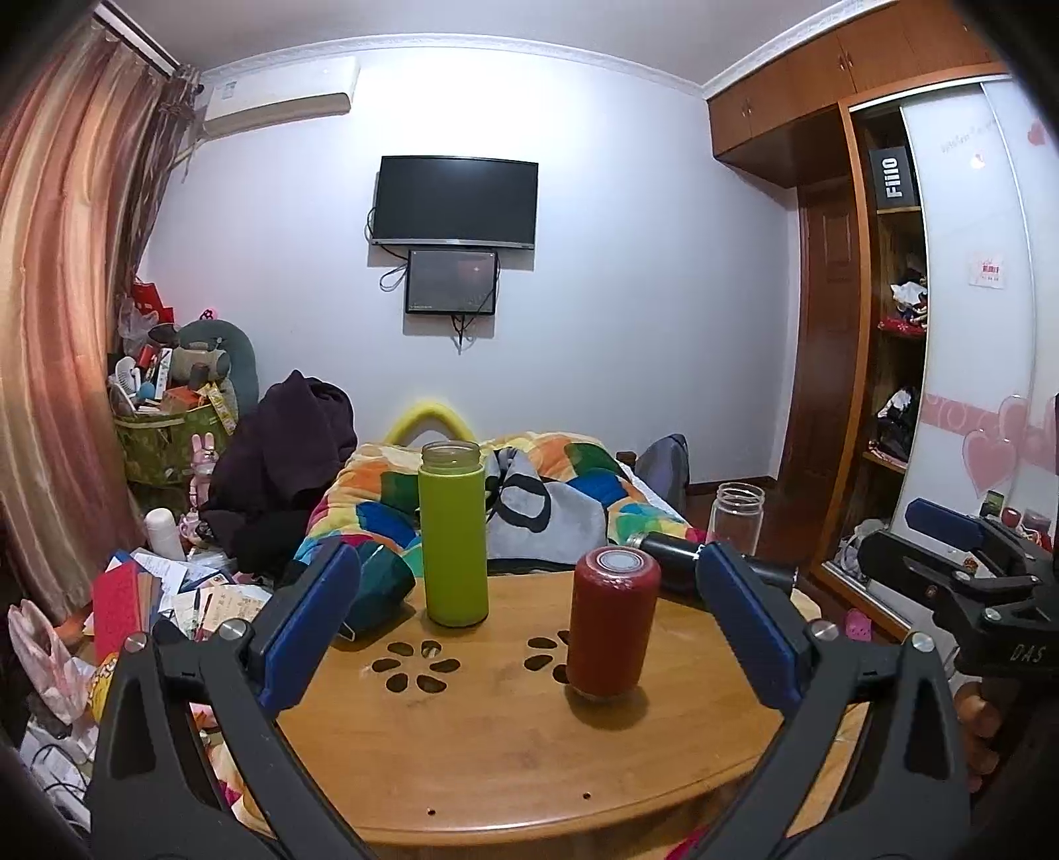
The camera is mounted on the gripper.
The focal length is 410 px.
How about the green cup at (453, 536), does it exceed 10 cm across? Yes or no? No.
Please compare the dark teal cup at (377, 589) and the red cup at (612, 622) and say which is nearer to the camera. Tell me briefly. The red cup is in front.
Which is the closer of the two, the green cup at (453, 536) or the round wooden table at (503, 748)? Tell me briefly. The round wooden table, by the look of it.
In the actual world, the green cup at (453, 536) is how far from the red cup at (612, 622)? Tell me briefly. Somewhere around 16.8 cm.
